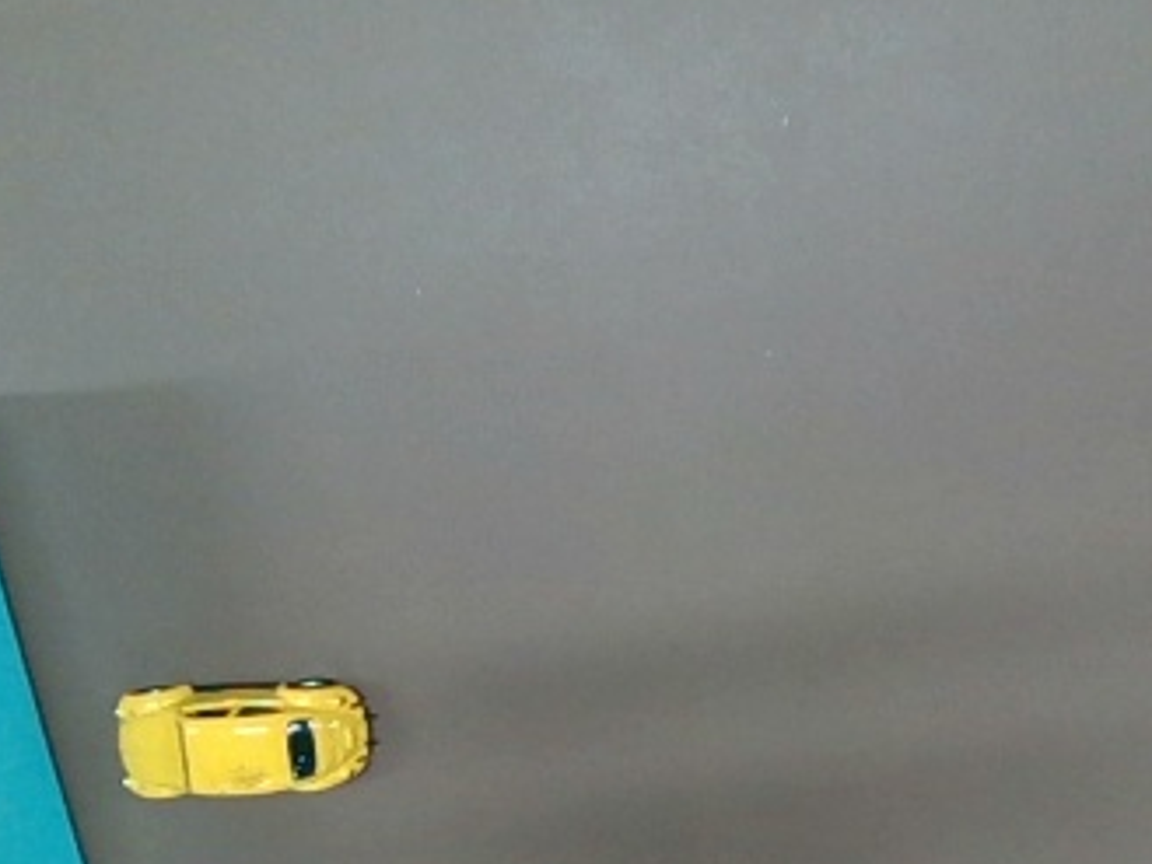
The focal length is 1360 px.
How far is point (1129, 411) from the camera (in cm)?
56.8
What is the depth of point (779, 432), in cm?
56.9
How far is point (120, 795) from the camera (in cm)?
60.2
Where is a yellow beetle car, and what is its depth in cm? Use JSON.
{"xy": [194, 739], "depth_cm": 56.6}
